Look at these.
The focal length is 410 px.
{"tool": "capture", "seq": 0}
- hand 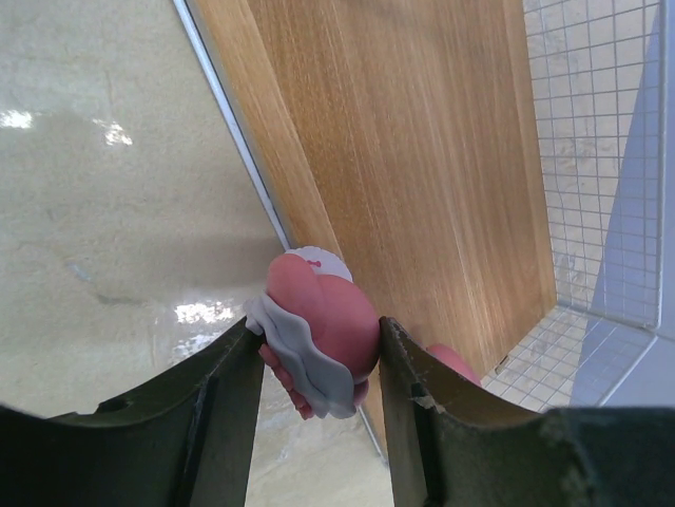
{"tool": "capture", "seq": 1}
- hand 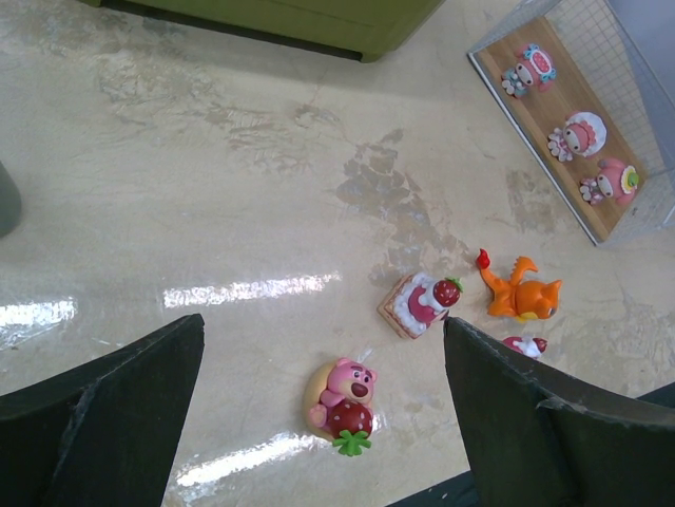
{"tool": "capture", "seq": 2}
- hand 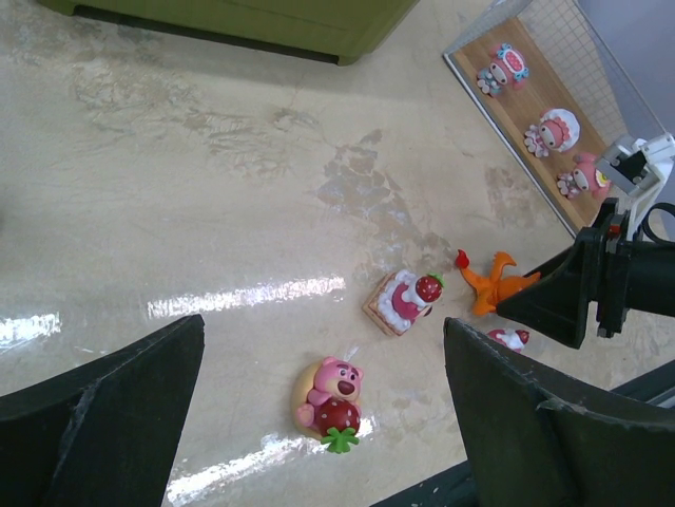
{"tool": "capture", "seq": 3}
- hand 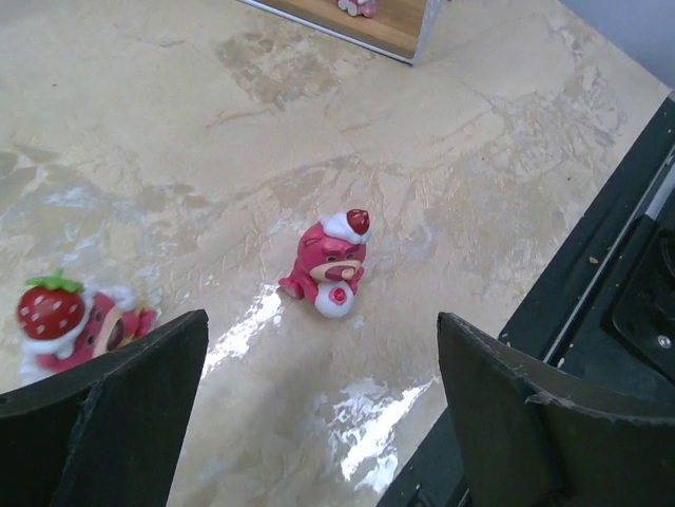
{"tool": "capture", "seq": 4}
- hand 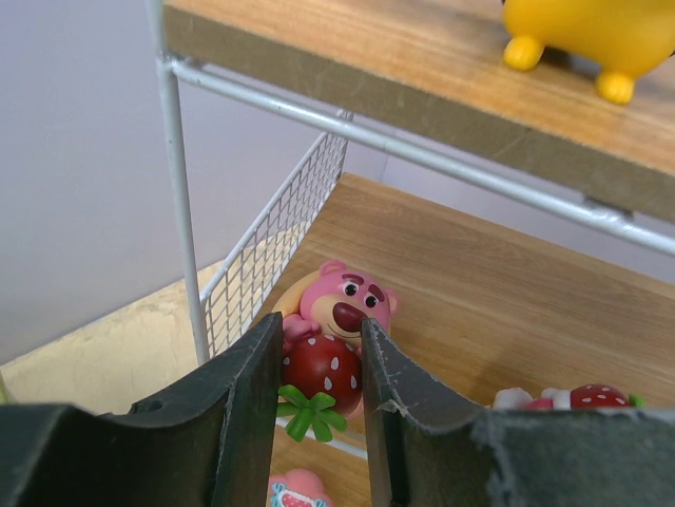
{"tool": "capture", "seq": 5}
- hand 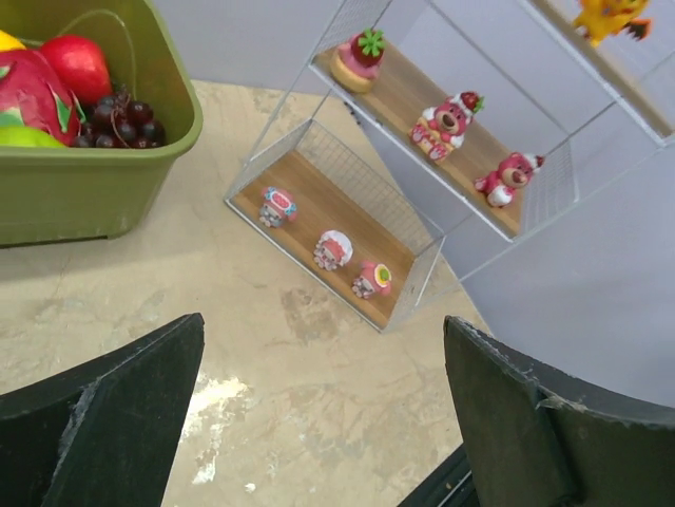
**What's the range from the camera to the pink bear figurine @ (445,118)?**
16.2 inches.

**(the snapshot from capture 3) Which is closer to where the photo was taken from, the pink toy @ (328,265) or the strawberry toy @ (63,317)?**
The strawberry toy.

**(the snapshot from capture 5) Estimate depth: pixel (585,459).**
2.4 inches.

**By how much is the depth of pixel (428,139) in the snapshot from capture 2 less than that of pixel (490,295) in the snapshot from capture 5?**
13.3 inches.

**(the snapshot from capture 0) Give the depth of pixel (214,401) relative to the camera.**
3.4 inches.

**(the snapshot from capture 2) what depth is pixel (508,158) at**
20.8 inches.

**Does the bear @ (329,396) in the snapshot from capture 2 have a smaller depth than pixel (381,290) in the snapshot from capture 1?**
Yes.

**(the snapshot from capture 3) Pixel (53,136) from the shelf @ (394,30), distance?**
10.7 inches.

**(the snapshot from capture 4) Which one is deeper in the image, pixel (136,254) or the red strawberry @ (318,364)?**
Pixel (136,254).

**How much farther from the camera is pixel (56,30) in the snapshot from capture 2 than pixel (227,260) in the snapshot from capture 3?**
2.7 inches.

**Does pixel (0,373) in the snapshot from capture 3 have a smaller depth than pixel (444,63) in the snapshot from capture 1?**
Yes.

